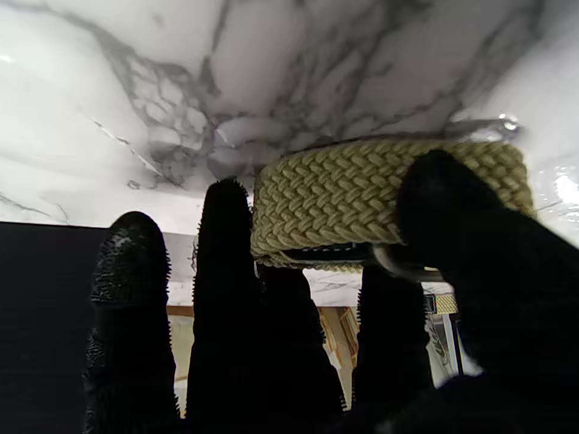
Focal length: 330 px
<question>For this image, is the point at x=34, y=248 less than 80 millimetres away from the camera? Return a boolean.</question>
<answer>false</answer>
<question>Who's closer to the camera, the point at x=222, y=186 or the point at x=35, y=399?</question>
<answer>the point at x=222, y=186</answer>
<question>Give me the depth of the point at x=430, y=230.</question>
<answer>around 70 millimetres</answer>
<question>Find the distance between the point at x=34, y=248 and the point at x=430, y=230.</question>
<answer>around 177 millimetres</answer>
